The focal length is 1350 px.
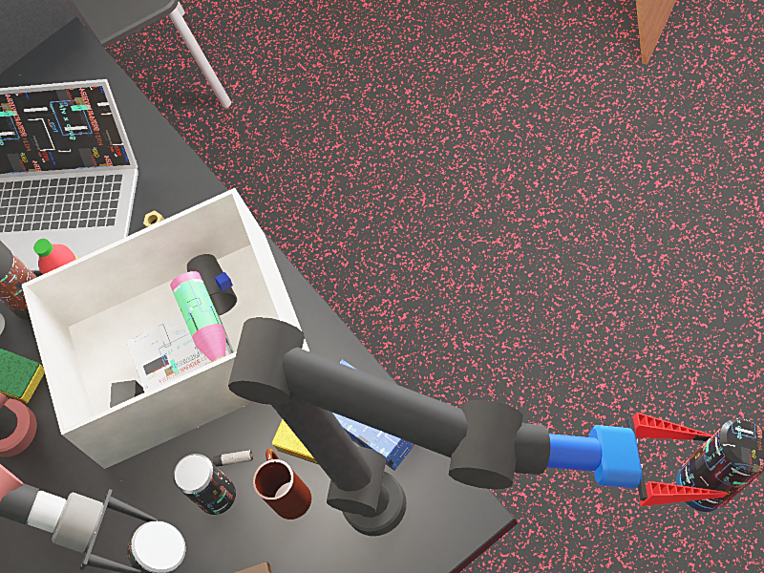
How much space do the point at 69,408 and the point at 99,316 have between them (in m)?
0.255

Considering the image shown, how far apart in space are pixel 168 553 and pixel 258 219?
1.623 metres

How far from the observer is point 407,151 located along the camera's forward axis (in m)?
3.575

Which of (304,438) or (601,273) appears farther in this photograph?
(601,273)

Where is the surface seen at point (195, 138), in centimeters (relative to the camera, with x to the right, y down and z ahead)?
(-51.8, -40.9, 375.3)

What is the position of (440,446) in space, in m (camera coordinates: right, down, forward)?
(0.069, 0.188, 1.589)

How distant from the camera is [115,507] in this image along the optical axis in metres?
2.097

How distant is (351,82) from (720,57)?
0.982 meters

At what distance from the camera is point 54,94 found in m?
2.480

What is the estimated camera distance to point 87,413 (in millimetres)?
2325

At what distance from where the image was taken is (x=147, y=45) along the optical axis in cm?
394.4

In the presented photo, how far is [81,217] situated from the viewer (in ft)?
8.337

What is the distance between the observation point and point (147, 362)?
230.3 cm

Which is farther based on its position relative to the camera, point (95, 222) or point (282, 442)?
point (95, 222)

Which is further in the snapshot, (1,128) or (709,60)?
(709,60)

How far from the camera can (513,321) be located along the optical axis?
3.286m

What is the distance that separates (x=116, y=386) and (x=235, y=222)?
1.142 feet
